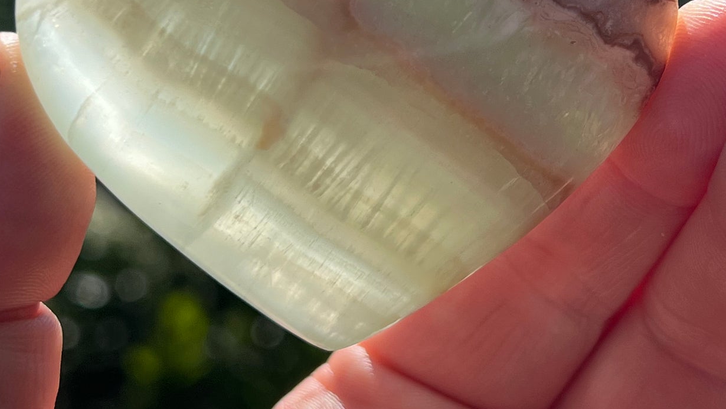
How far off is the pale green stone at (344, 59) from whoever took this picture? 16.5 centimeters.
